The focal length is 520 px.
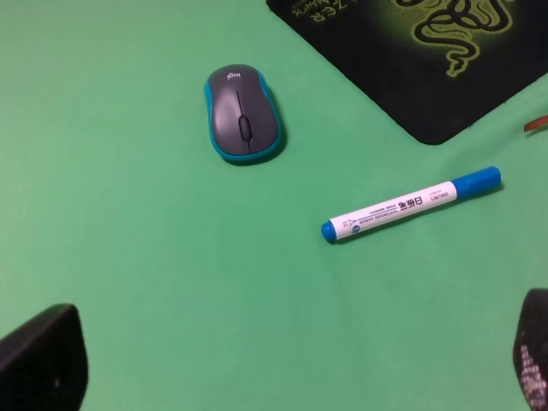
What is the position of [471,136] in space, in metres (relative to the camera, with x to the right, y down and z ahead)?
(0.168, -0.056, 0.445)

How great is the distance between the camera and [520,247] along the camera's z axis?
0.389m

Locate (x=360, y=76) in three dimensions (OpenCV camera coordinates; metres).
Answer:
(0.082, -0.117, 0.486)

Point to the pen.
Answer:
[411,203]

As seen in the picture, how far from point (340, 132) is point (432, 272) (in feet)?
0.478

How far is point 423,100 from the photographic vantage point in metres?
0.467

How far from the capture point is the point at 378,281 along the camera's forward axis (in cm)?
38.0

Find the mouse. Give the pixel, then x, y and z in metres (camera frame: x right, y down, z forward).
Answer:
[245,113], at (-0.023, -0.074, 0.433)

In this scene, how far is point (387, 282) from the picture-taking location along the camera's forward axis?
0.380m

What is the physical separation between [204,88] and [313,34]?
0.133 m

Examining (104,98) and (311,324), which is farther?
(104,98)

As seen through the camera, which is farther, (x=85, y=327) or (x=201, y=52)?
(x=201, y=52)

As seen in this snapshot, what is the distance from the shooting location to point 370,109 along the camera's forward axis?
467 millimetres

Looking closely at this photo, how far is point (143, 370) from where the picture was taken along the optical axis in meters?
0.355

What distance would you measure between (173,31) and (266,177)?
208 mm

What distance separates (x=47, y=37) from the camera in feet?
1.763

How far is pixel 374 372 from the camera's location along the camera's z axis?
1.139 feet

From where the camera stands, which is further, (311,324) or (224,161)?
(224,161)

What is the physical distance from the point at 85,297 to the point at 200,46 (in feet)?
0.888
